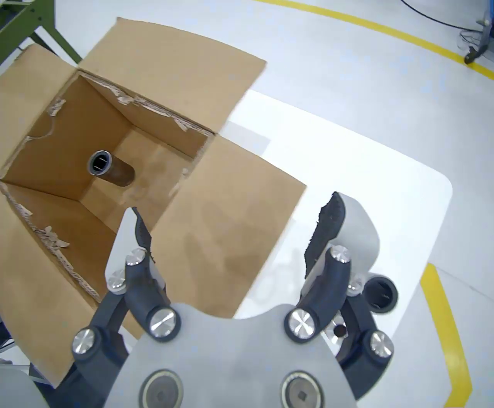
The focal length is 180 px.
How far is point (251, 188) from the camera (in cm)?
19.6
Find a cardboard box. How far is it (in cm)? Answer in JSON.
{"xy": [151, 97], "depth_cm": 24.1}
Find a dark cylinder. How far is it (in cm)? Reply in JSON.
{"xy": [103, 165], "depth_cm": 35.8}
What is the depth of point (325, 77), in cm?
112.0
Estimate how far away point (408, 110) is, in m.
0.978
